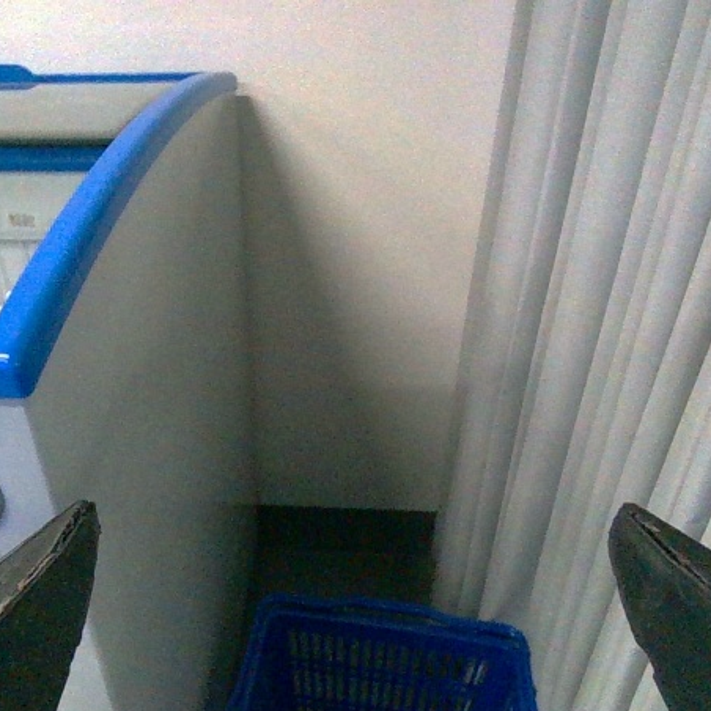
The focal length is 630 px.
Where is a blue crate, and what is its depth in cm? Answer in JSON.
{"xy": [345, 677], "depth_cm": 77.7}
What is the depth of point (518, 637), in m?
0.679
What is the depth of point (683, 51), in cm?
37.1
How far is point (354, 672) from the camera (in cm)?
77.0
